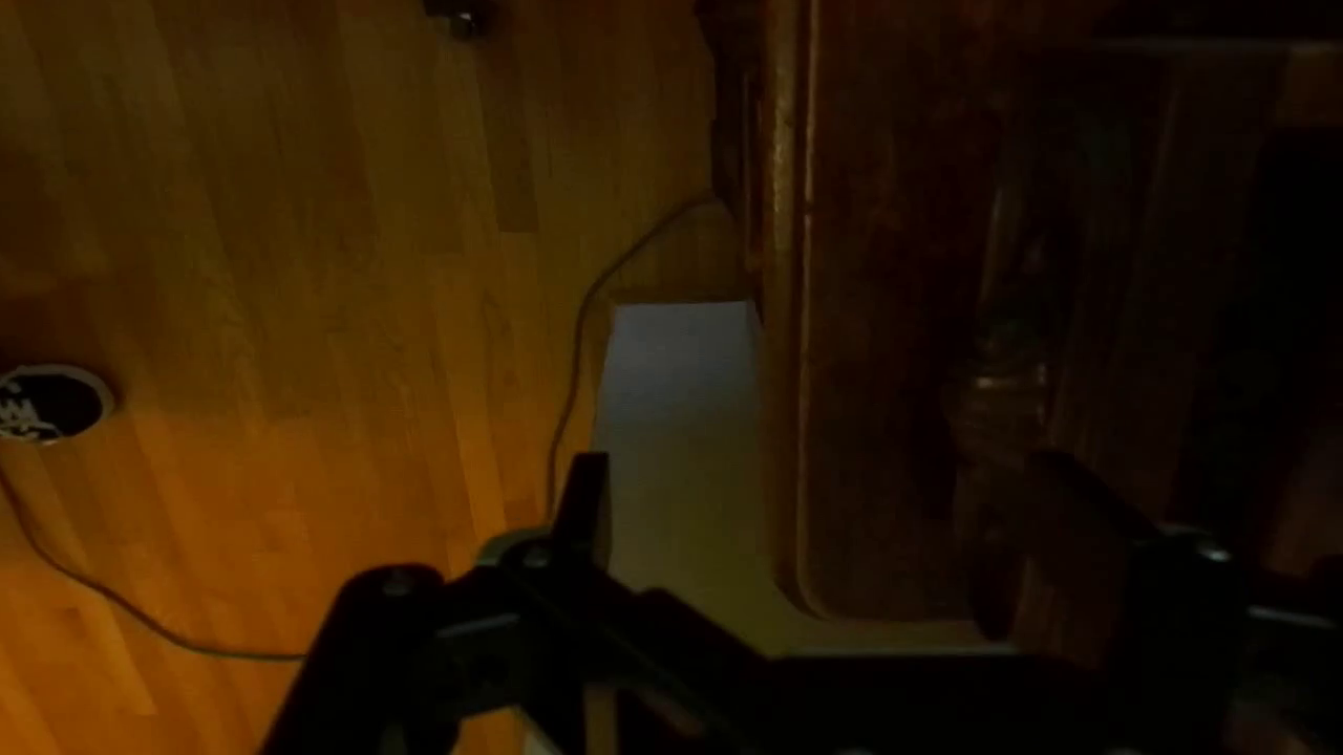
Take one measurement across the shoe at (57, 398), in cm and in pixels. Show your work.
True size ≈ 12.0 cm
Edges: (57, 364), (57, 439)
Size in the image = 439 − 364 = 75 px
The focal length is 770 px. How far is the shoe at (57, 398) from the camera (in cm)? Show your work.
Depth = focal length × true size / size in the image = 770 × 12.0 / 75 = 123.2 cm
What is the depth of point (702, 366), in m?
0.924
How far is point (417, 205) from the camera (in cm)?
107.3
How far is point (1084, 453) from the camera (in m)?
0.189
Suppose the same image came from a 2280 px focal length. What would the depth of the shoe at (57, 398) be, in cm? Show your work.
Depth = focal length × true size / size in the image = 2280 × 12.0 / 75 = 364.8 cm
